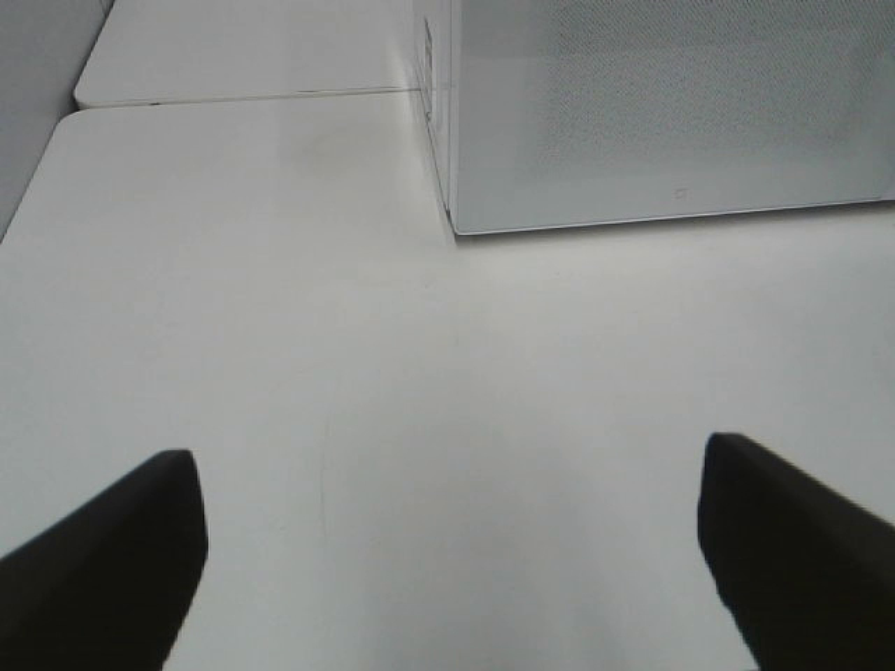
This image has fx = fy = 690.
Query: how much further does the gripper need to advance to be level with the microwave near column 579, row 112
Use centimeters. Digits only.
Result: 37.5
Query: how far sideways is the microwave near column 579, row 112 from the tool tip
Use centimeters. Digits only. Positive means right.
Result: +9.5
